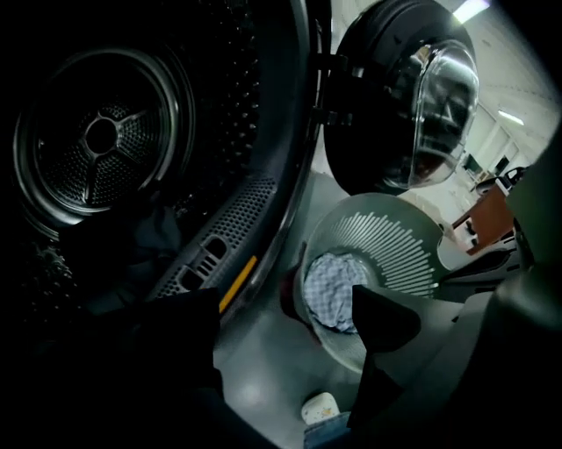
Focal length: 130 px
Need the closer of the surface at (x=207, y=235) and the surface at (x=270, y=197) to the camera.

surface at (x=207, y=235)

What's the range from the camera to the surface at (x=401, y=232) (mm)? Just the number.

288

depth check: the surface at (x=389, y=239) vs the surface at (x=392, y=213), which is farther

surface at (x=389, y=239)

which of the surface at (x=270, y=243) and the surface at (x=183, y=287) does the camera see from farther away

surface at (x=270, y=243)

